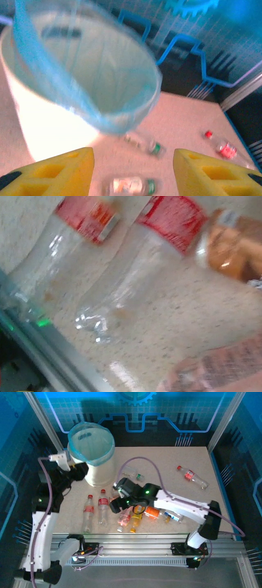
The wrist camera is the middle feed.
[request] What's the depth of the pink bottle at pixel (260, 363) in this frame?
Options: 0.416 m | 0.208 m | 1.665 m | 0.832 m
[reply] 0.208 m
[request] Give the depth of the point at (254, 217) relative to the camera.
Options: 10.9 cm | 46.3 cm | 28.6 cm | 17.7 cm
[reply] 28.6 cm
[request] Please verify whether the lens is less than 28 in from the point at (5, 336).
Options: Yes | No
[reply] Yes
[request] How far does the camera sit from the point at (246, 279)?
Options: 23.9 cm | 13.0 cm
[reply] 23.9 cm
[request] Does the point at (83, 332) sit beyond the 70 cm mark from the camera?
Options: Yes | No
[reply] No
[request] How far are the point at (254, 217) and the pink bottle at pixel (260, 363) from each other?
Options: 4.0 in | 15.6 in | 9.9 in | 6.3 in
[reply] 6.3 in
